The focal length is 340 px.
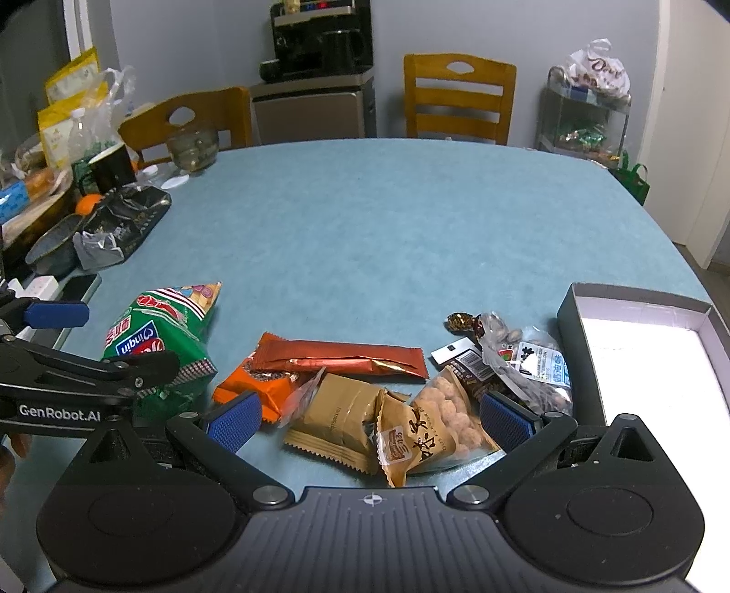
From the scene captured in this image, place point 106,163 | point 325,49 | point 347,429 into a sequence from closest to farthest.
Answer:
point 347,429
point 106,163
point 325,49

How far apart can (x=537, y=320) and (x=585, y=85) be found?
49.25 inches

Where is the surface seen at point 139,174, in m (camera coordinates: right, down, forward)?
(-0.516, -0.306, 0.576)

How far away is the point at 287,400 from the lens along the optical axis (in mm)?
215

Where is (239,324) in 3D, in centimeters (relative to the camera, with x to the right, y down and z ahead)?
(-11.9, 1.0, 28.7)

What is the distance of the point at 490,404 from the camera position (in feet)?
0.364

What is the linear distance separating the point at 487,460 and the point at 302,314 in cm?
19.0

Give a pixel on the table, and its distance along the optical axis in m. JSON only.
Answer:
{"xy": [388, 219], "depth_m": 0.392}

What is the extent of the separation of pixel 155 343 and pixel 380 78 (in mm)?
1467

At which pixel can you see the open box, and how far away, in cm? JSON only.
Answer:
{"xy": [639, 346], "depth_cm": 24.0}

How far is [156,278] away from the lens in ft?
1.130

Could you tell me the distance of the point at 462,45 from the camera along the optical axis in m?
1.046

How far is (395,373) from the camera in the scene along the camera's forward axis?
0.236m

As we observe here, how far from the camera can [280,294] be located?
0.311m

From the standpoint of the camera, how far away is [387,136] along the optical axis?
4.671 feet

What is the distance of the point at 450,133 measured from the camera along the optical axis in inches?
48.15

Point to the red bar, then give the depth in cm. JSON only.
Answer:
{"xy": [342, 358], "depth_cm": 23.1}

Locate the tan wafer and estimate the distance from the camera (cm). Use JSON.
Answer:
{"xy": [337, 415], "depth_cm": 19.1}

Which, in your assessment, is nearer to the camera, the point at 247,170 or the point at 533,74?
the point at 247,170

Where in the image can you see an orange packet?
[259,388]

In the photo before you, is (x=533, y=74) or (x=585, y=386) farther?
(x=533, y=74)
